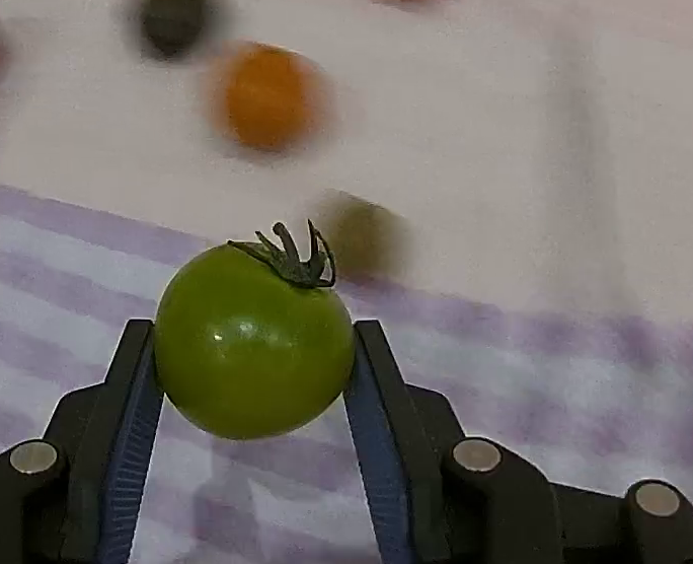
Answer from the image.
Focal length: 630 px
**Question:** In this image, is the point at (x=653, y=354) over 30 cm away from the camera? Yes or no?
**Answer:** no

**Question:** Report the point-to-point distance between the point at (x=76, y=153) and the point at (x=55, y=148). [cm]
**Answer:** about 1.2 cm

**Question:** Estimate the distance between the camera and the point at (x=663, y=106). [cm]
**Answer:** about 20.8 cm

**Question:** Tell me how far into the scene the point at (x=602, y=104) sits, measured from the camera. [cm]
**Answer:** about 20.9 cm

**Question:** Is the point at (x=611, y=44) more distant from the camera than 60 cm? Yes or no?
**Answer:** no

